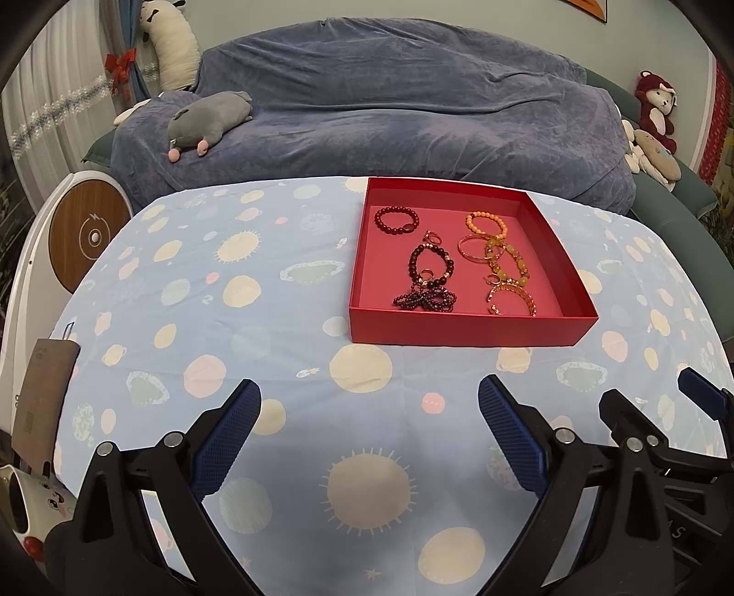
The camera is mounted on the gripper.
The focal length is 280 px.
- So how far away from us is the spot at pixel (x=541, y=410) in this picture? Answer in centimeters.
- 20.2 centimeters.
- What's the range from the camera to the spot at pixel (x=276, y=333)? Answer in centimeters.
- 26.1 centimeters.
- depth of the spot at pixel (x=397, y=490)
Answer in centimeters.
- 17.0 centimeters.
